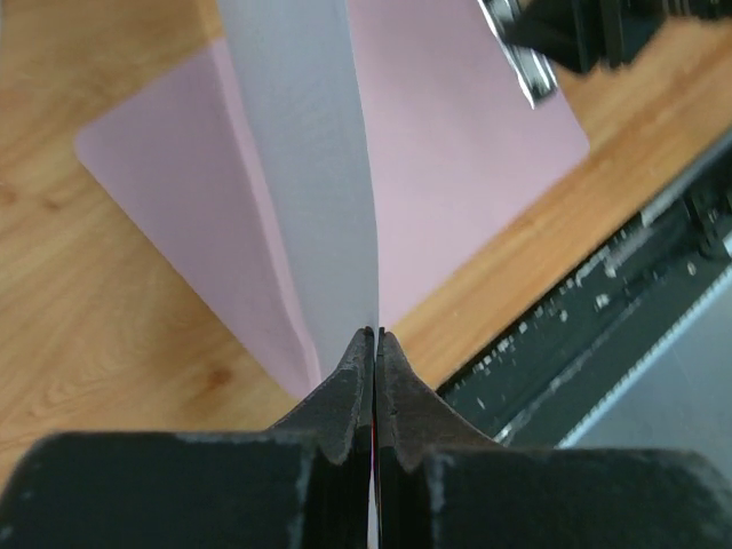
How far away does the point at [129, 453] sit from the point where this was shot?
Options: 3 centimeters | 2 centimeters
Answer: 3 centimeters
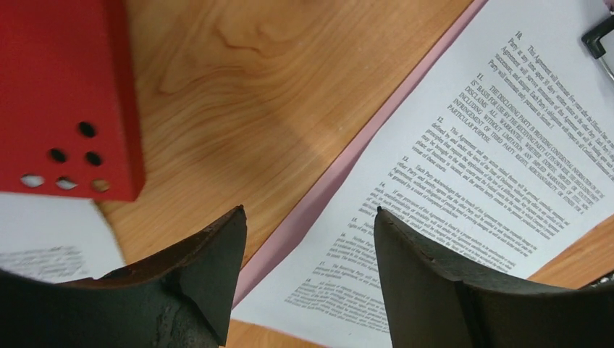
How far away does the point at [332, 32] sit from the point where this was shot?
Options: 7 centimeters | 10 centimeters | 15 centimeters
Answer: 15 centimeters
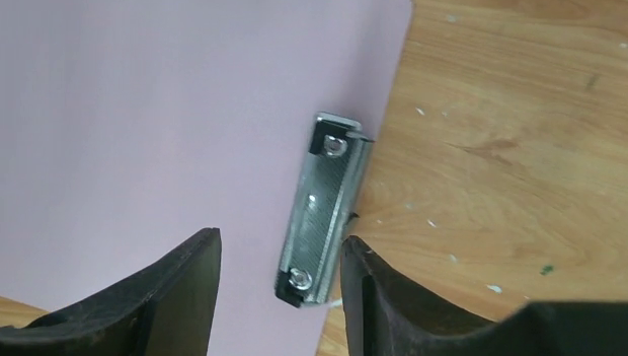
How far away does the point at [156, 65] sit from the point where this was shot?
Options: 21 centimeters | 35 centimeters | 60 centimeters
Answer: 21 centimeters
